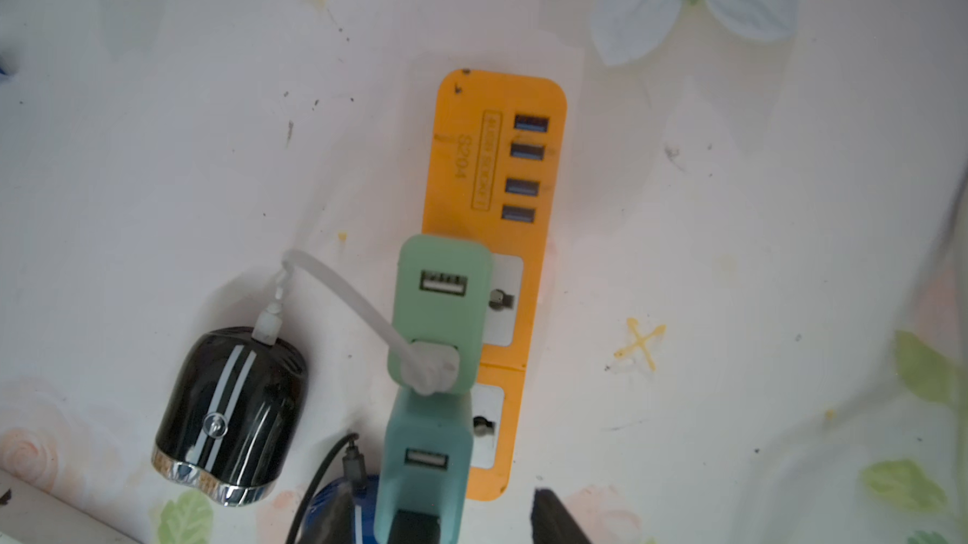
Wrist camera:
1. Which direction, right or left, would a robot push the black shaver to get it to the orange power strip? Return JSON.
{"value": "right"}
2. In the picture, is the green adapter at (442, 308) further left or further right than the black shaver? Return JSON.
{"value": "right"}
3. Pretend the robot grabs the teal adapter at (428, 443) and brings it to the black shaver. Does the gripper carry it left or right in the frame? Return JSON.
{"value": "left"}
4. To land on the orange power strip, should the teal adapter at (428, 443) move up or down on screen? Return JSON.
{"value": "up"}
5. For the teal adapter at (428, 443) to reach the black shaver, which depth direction relative to the camera is needed: farther or closer? Return JSON.
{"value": "farther"}
6. Say whether the green adapter at (442, 308) appears up or down from the teal adapter at (428, 443) in the image. Return JSON.
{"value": "up"}
7. quick one: in the image, would the black shaver go down or up to get to the green adapter at (442, 308)? Return JSON.
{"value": "up"}
